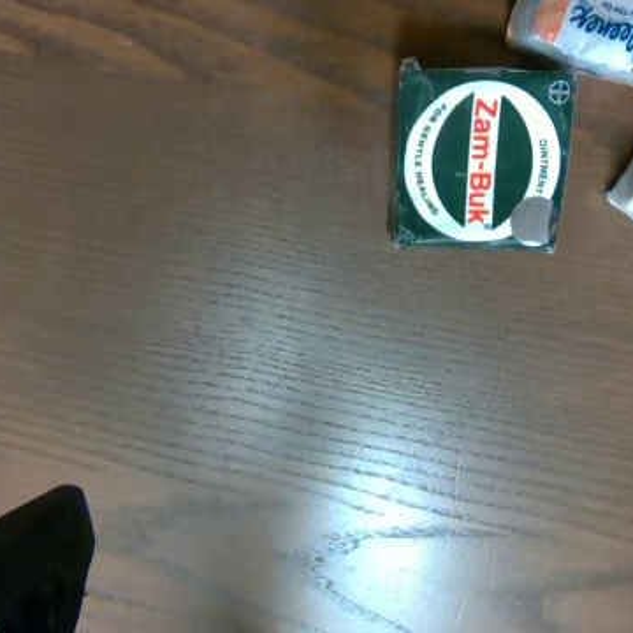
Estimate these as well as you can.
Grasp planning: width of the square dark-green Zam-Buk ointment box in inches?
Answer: That'd be about 2.3 inches.
